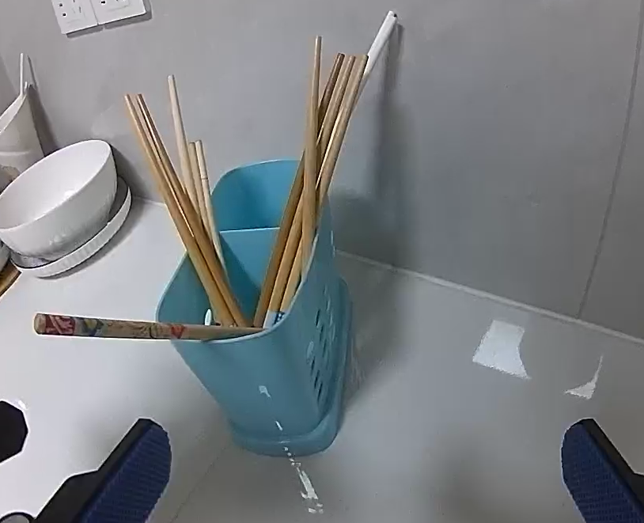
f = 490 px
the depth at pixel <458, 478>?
282 mm.
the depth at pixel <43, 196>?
580 mm.
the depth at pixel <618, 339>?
326 mm.
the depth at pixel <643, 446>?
261 mm.
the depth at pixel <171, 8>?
361 mm.
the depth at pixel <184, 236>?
278 mm.
